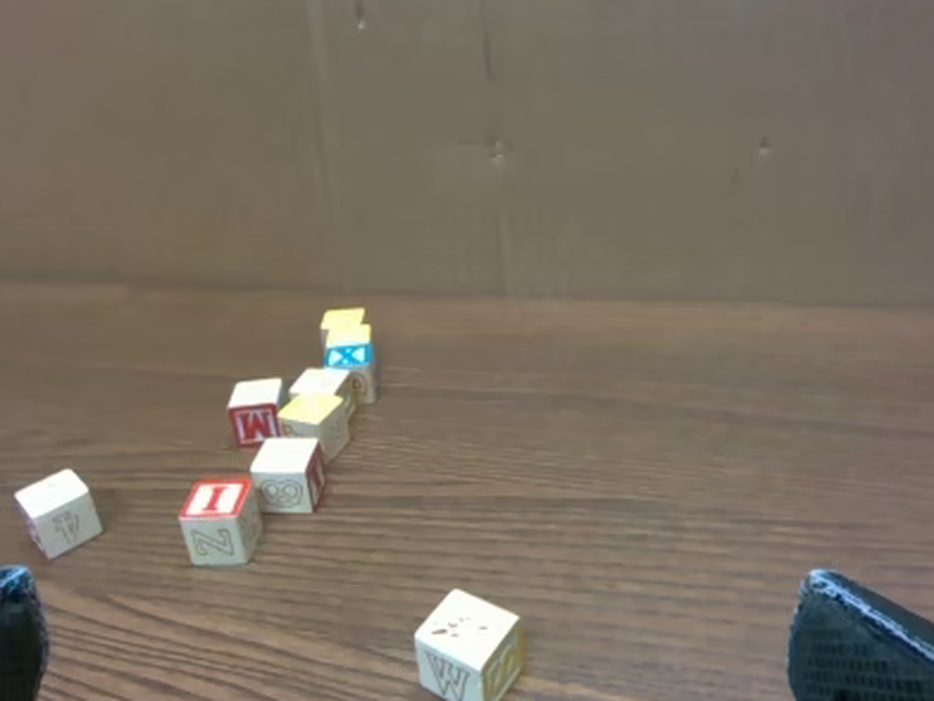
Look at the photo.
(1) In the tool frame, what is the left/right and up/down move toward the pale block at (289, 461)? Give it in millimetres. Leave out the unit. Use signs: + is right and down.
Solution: -67, 161
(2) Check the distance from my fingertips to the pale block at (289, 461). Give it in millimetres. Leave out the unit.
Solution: 321
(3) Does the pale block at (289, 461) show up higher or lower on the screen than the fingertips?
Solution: higher
